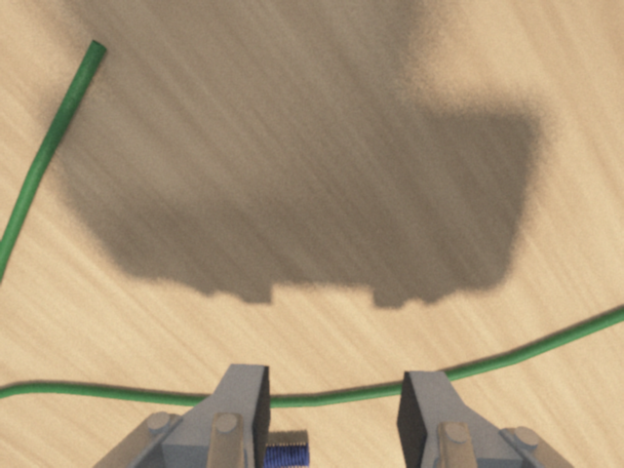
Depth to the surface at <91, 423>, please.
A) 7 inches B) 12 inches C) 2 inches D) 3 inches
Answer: A)
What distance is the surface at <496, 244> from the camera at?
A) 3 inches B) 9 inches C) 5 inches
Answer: C)
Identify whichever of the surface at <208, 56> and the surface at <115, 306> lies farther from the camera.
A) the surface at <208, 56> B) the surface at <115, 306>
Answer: B)
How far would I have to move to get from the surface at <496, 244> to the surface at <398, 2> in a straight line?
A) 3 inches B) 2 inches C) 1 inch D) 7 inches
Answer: A)
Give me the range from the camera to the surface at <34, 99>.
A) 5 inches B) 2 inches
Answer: A)
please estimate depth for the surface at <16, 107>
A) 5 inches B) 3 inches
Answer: A)
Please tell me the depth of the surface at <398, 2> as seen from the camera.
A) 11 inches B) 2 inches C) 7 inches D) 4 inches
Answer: D)
